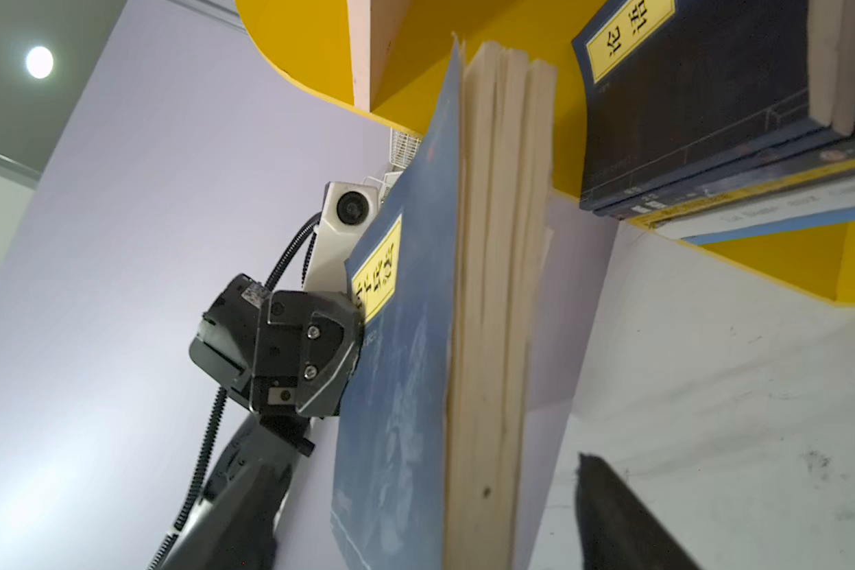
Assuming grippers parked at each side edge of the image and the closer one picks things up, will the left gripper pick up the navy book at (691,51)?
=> no
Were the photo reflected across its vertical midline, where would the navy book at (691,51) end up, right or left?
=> left
